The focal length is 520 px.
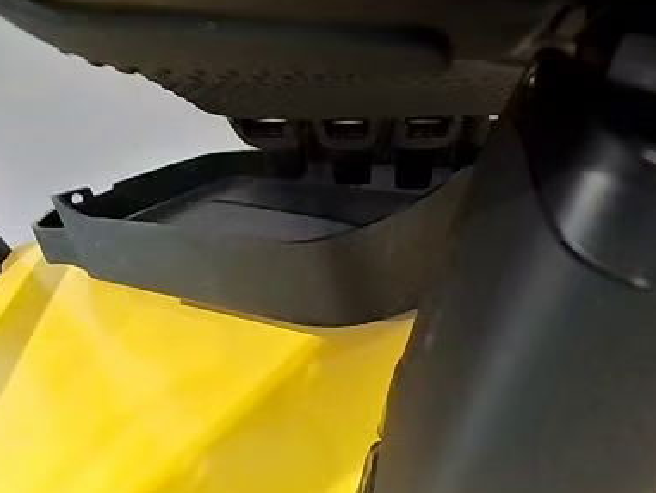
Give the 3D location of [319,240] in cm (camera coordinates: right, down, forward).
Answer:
(-0.2, -0.1, 11.2)

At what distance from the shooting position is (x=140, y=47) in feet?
0.203

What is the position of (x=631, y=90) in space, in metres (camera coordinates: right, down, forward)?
(0.031, -0.016, 0.049)

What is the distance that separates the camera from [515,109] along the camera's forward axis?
5.9 cm

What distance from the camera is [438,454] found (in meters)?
0.067

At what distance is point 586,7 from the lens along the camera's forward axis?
49mm

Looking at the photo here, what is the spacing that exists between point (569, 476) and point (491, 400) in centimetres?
1.4

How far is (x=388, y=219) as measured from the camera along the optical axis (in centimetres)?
10.6

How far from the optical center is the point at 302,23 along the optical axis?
0.056 m

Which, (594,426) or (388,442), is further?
(388,442)

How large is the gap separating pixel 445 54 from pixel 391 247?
0.057m

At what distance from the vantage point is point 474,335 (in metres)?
0.061

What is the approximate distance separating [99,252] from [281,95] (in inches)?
4.29

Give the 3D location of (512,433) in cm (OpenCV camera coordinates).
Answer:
(2.2, 2.2, 6.0)

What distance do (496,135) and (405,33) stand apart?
0.054ft

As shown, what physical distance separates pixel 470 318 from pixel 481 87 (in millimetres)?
34

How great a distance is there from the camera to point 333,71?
67 millimetres

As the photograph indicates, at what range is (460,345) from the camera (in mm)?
63

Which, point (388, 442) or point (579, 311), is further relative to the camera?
point (388, 442)

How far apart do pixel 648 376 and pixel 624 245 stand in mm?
16
